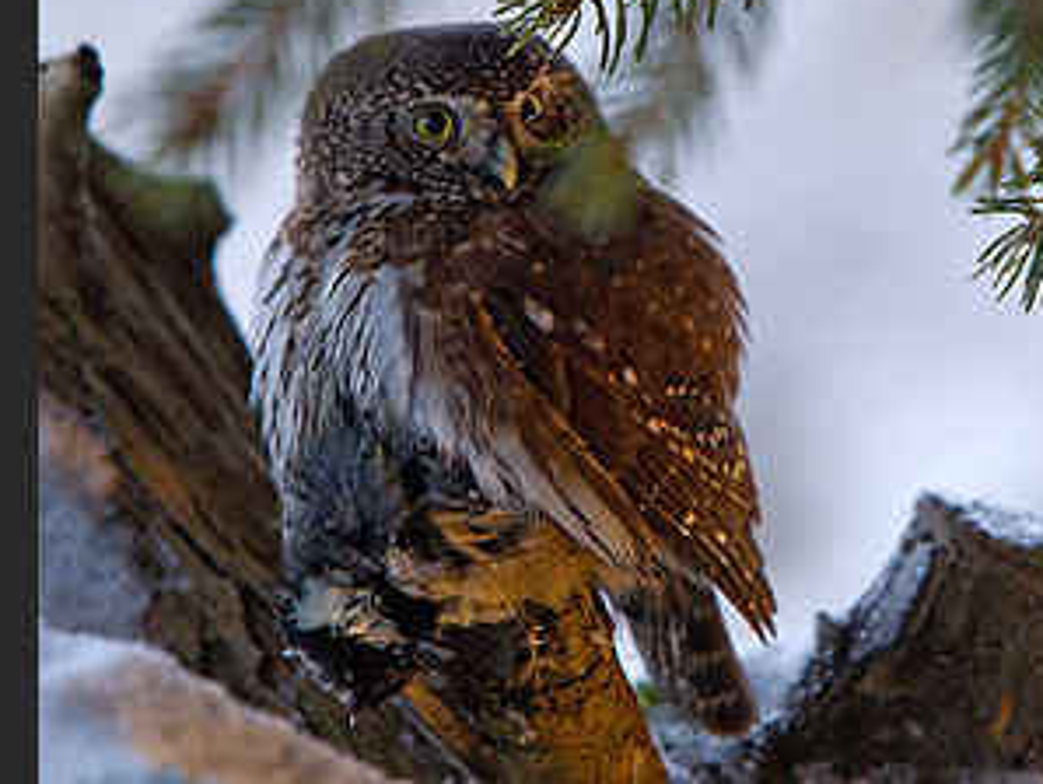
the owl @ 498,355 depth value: 0.488 m
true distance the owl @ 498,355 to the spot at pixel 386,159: 0.067 m
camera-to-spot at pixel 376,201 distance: 0.527 m
